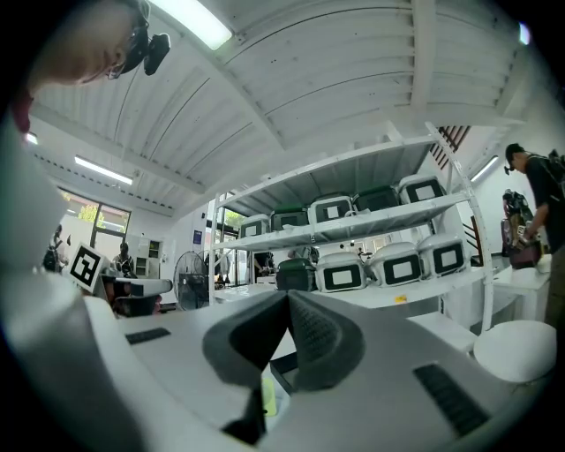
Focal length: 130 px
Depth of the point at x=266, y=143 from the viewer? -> 1.75 m
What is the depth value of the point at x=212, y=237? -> 1.16 m
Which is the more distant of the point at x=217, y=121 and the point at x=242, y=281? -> the point at x=242, y=281
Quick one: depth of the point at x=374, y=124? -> 1.24 m
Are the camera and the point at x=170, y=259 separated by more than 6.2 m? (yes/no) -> no
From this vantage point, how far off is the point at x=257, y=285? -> 1.31 m
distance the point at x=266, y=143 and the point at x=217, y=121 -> 0.73 m
